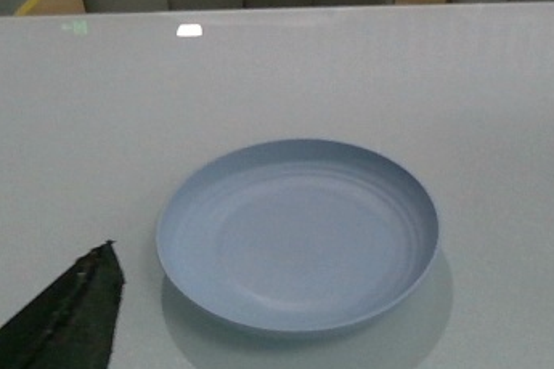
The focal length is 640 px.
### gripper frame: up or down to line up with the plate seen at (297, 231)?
down

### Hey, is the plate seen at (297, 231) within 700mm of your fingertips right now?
yes

